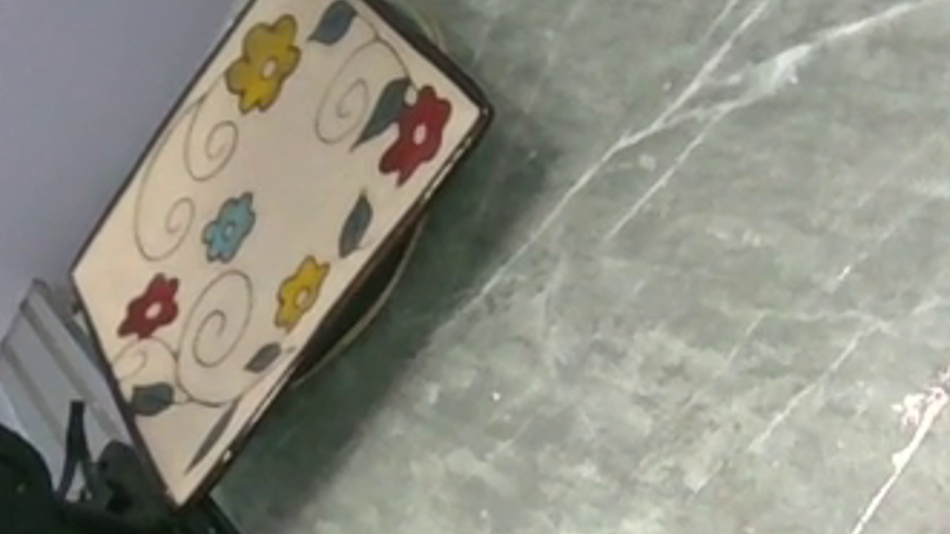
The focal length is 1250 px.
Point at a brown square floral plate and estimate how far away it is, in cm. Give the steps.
Position in the image: (328, 119)
Edge pixels: (116, 388), (403, 18)
Apparent span = √((403 - 116)² + (388 - 18)²) = 468 px
Actual span ≈ 21.4 cm
Depth = focal length × actual span / apparent span = 1250 × 21.4 / 468 = 57.2 cm
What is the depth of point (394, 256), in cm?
49.8
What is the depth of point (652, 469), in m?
0.396
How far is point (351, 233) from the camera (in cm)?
50.7
